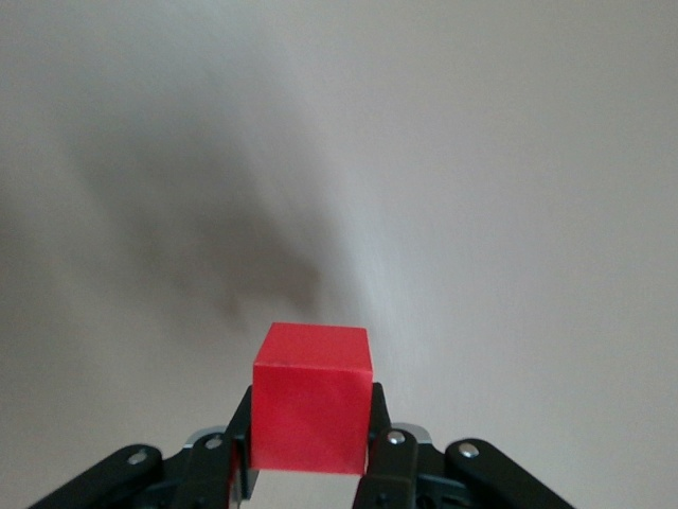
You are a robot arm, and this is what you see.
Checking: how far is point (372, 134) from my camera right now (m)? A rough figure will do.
0.22

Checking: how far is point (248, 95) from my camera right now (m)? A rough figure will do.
0.22

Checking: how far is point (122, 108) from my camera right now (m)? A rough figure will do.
0.21

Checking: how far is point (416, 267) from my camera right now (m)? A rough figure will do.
0.23

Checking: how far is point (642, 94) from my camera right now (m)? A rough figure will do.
0.24

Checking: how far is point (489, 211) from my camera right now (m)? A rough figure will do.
0.23

